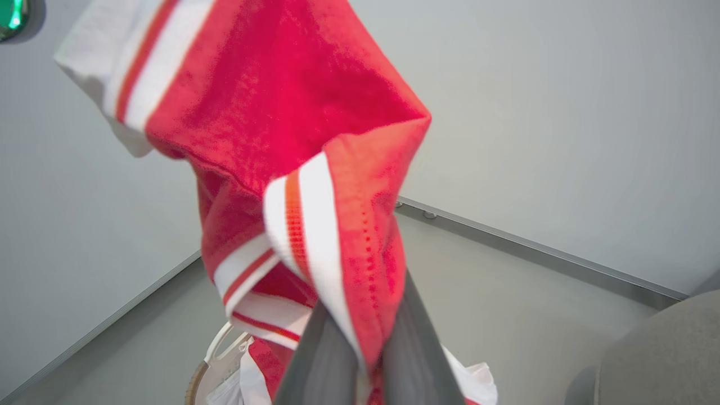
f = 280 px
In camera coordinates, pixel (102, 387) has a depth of 45 cm.
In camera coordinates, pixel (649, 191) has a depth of 43 cm.
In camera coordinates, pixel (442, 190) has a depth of 65 cm.
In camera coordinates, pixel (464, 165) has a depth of 58 cm.
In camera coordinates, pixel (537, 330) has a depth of 53 cm.
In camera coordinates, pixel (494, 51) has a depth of 45 cm.
